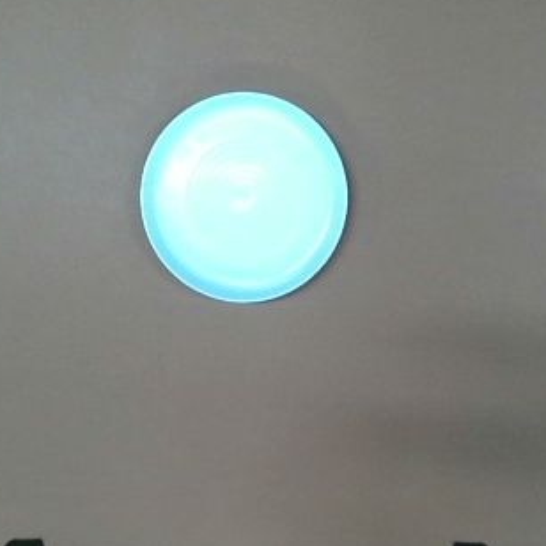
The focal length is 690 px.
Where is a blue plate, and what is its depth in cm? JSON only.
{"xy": [243, 190], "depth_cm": 62.0}
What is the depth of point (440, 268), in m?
0.630
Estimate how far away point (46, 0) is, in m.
0.615
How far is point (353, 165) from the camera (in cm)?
62.1
